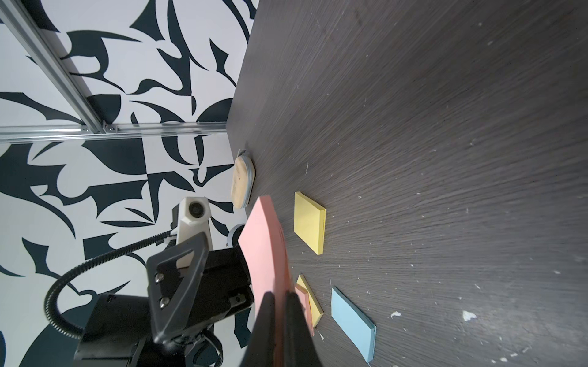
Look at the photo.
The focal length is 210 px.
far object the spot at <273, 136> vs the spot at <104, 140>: the spot at <104, 140>
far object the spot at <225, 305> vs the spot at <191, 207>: the spot at <191, 207>
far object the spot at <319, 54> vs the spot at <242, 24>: the spot at <242, 24>
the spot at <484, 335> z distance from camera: 15.9 cm
